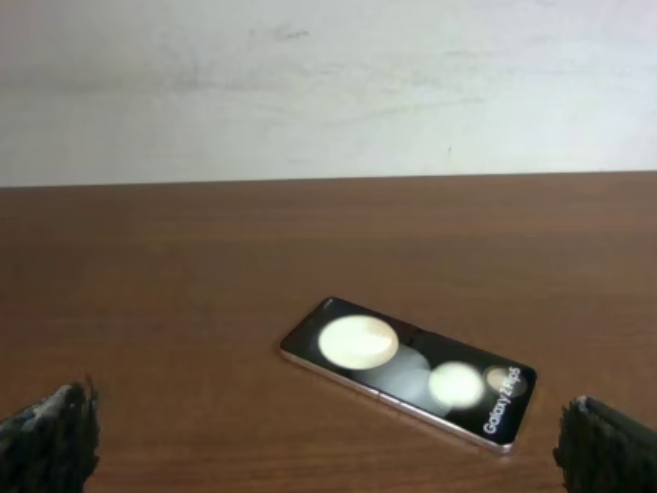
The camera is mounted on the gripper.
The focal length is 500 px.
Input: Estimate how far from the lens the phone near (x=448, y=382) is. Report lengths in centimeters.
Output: 32.2
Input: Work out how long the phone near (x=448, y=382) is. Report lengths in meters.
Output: 0.167
